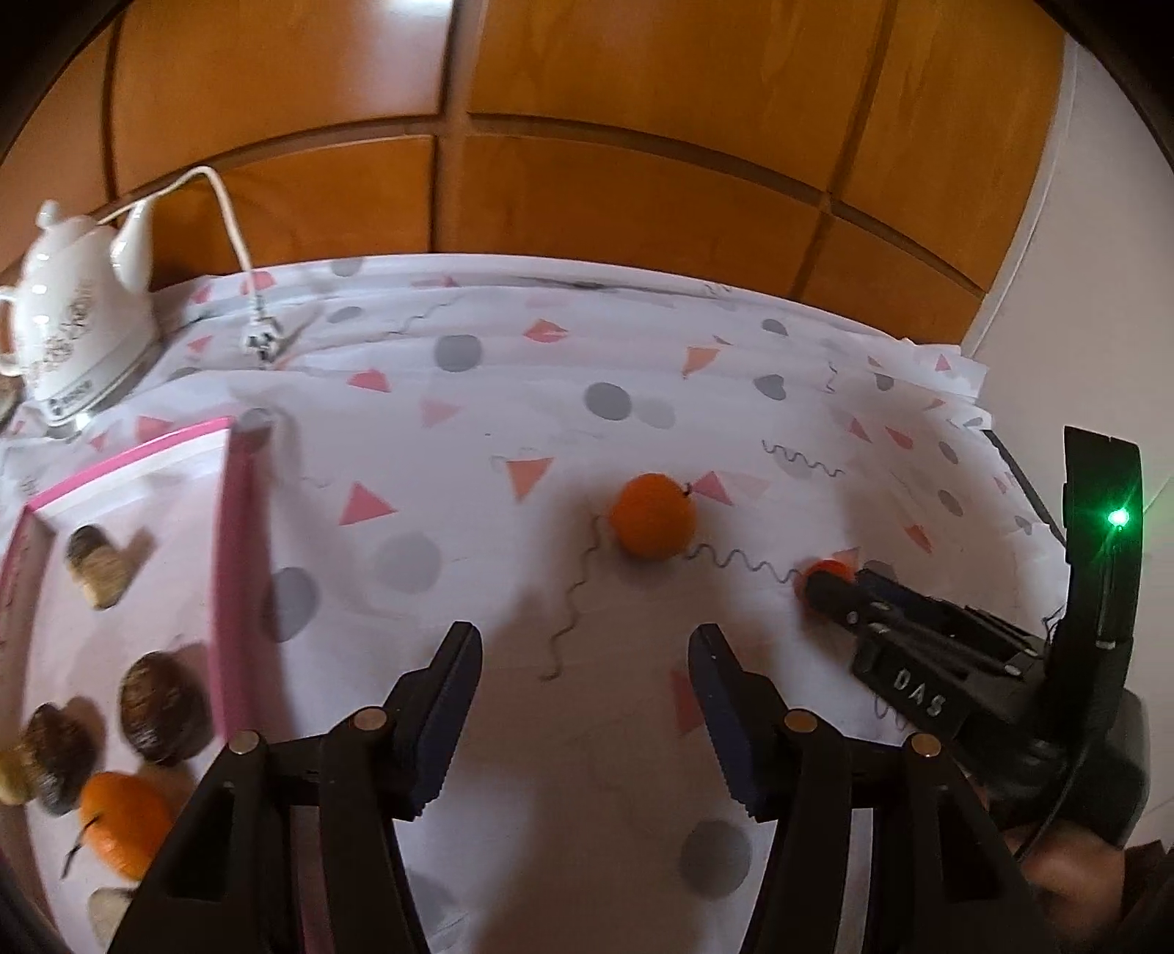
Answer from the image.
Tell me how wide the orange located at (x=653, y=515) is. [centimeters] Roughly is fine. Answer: Around 4 cm.
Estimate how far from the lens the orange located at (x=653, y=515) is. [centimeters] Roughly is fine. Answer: Around 19 cm.
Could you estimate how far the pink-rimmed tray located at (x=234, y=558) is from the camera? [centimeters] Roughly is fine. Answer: Around 14 cm.
